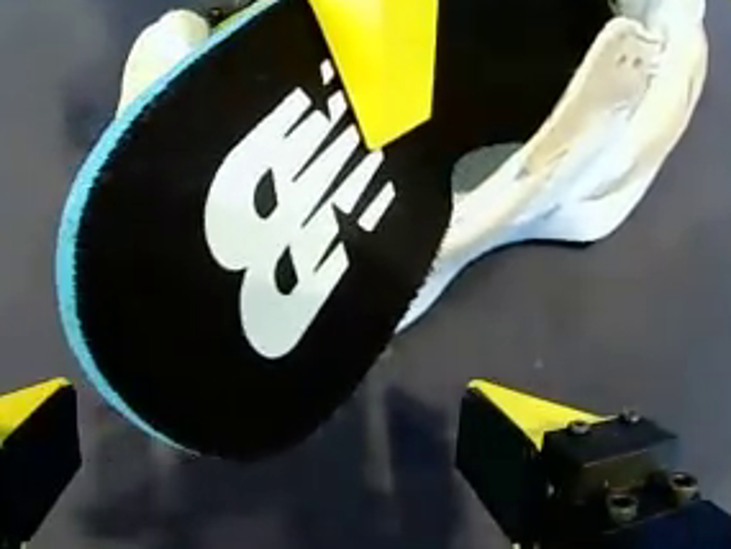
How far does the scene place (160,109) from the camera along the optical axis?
0.068 metres

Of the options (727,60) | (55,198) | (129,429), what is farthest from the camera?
(727,60)

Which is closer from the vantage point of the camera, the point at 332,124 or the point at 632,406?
the point at 332,124

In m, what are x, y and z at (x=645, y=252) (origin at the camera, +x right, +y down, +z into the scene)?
(0.131, -0.005, 0.231)

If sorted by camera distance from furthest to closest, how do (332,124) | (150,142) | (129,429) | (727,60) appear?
(727,60) → (129,429) → (332,124) → (150,142)

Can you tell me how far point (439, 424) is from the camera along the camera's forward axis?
7.67 inches

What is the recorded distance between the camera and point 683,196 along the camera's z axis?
0.804ft

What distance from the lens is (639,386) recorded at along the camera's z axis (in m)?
0.211

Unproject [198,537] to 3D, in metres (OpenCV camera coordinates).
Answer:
(-0.053, 0.094, 0.169)

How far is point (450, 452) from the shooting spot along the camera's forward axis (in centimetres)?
19.2

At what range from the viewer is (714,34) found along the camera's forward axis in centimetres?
29.6

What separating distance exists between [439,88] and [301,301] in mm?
52

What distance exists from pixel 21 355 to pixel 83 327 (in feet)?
0.480

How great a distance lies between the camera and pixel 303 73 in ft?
0.278

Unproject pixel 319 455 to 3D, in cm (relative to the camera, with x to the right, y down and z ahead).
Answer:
(-1.4, 6.4, 18.5)

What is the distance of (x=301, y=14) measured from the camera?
0.083 metres

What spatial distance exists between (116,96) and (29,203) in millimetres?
63

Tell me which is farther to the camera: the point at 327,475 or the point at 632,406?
the point at 632,406

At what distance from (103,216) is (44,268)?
0.153 meters

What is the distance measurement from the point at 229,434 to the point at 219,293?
26 millimetres

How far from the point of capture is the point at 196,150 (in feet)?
0.239

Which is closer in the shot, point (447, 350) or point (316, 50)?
point (316, 50)

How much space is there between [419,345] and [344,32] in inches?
5.39
